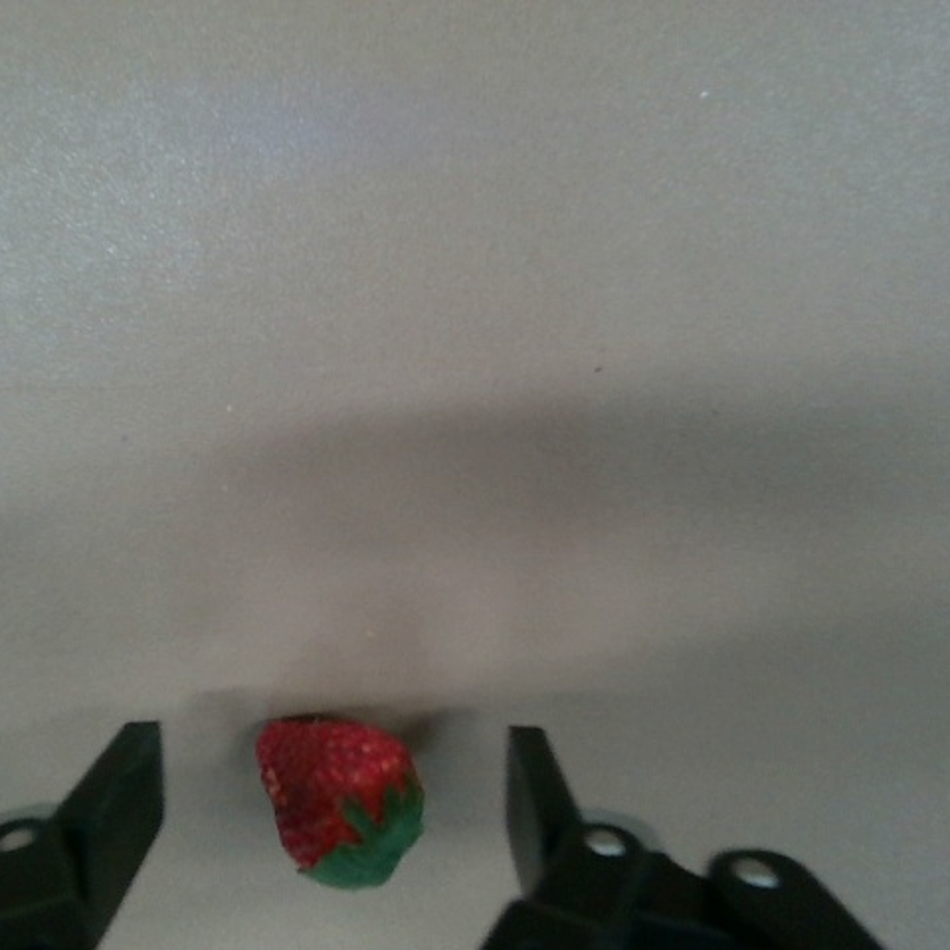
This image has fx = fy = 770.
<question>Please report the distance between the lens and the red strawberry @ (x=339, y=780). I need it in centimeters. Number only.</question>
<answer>15.9</answer>
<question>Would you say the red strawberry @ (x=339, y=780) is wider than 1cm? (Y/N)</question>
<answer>Y.</answer>
